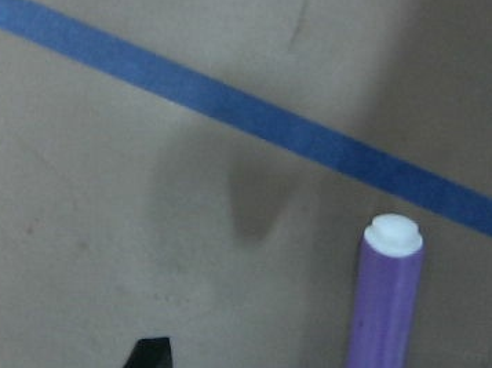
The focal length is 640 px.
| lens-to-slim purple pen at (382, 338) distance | 17 centimeters |
